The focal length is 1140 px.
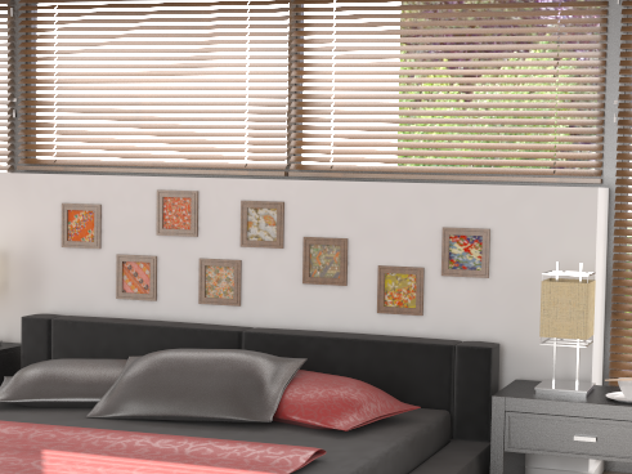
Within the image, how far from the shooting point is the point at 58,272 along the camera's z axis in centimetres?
537

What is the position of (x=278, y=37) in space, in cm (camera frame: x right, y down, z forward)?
(-17, -91, 528)

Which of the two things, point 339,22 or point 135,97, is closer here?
point 339,22

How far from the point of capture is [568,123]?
4715 mm

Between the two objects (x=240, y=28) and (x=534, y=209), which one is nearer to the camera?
(x=534, y=209)

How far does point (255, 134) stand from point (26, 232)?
115 centimetres

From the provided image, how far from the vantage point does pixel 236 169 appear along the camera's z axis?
17.6 feet

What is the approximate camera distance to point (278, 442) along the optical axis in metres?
3.89

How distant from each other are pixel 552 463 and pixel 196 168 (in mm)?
2147

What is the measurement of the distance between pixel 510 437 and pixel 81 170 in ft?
8.43

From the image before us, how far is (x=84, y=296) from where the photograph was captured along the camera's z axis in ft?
17.5

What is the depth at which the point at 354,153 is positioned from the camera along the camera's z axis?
16.7ft

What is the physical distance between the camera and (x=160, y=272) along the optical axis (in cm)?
517

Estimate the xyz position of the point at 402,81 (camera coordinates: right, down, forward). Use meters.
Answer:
(0.38, -0.68, 4.99)

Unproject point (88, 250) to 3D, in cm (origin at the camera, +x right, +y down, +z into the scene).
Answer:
(-102, 6, 530)

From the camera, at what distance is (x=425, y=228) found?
469 cm

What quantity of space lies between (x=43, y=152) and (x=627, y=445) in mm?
3200

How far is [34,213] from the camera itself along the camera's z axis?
17.7ft

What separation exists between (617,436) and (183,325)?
193 centimetres

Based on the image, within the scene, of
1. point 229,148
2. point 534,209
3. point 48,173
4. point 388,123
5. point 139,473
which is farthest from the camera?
point 48,173

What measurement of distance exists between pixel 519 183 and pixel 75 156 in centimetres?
217

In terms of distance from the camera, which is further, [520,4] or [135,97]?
[135,97]

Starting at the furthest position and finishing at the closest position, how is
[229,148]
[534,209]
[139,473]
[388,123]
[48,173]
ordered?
[48,173], [229,148], [388,123], [534,209], [139,473]
